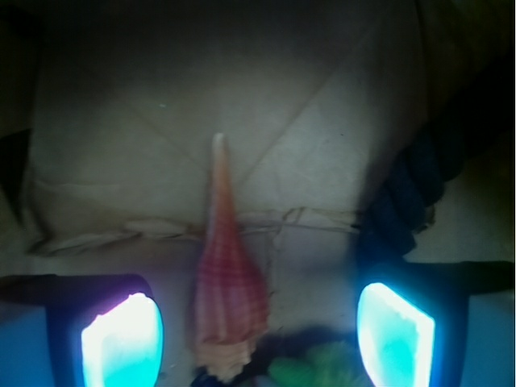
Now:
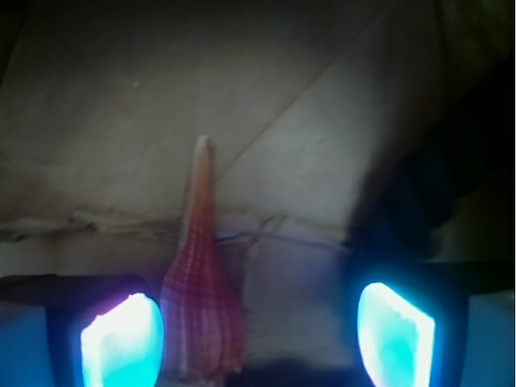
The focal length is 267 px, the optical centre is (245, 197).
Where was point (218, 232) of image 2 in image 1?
[243, 222]
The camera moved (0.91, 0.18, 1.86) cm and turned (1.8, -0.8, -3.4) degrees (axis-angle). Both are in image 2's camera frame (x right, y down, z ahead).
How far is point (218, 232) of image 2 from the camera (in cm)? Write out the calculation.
In image 1: (243, 222)
Lens distortion: small
With the camera's turn undone = (243, 222) rotated by (-1.8, 0.8, 3.4) degrees = (245, 230)
Disparity in x = 245 − 218 = 27 px
Pixels from centre = 245 − 245 = 0 px
Depth = (focal length × move right − pixels from centre × move ahead) ÷ disparity = (267 × 0.91 − 0 × 1.86) ÷ 27 = (242.97 − 0) ÷ 27 = 242.97 ÷ 27 = 9.0 cm
